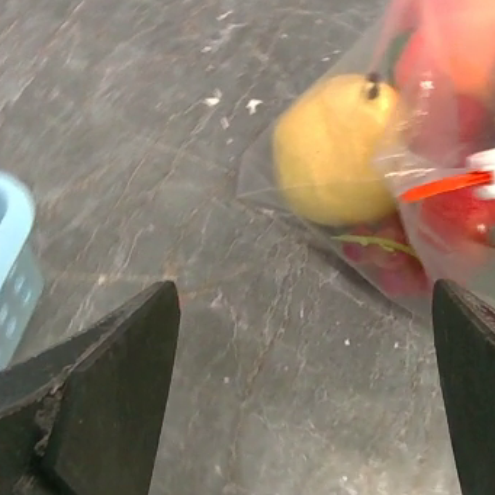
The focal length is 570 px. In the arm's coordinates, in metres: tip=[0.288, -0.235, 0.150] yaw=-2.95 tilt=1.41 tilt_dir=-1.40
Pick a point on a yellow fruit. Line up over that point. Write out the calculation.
Yellow fruit: pixel (327, 137)
Going straight down, the gripper lands at: (264, 404)
Offset right in the picture ≈ 0.019 m
Offset up in the picture ≈ 0.103 m
Picture right, in the arm's axes = (cos(yaw), sin(yaw)) = (cos(-2.95), sin(-2.95)) = (-0.982, -0.190)
Picture up, in the arm's axes = (-sin(yaw), cos(yaw)) = (0.190, -0.982)
Move = offset right × picture right + offset up × picture up = 0.019 × (-0.982, -0.190) + 0.103 × (0.190, -0.982) = (0.001, -0.105) m
Target = tip + move = (0.288, -0.235) + (0.001, -0.105) = (0.289, -0.340) m
Distance to move = √(0.001² + (-0.105)²) = 0.105 m
Already lined up (within 0.02 m)? 0.105 ≥ 0.02, so no
